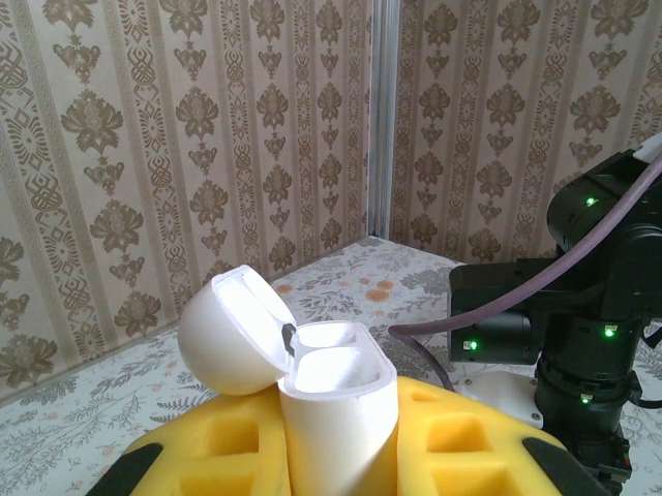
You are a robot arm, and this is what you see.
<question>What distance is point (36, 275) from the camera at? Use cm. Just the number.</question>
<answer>48.2</answer>
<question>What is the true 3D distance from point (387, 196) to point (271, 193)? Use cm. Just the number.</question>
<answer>31.8</answer>
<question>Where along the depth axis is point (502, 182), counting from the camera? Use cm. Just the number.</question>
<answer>75.8</answer>
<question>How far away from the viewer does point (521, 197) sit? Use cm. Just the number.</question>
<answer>74.3</answer>
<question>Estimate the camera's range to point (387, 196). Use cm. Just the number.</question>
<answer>93.8</answer>
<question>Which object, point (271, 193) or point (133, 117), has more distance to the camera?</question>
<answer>point (271, 193)</answer>
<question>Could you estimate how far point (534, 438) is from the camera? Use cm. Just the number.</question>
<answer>6.1</answer>
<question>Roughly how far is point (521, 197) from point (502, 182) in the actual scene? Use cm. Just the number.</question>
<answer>4.6</answer>
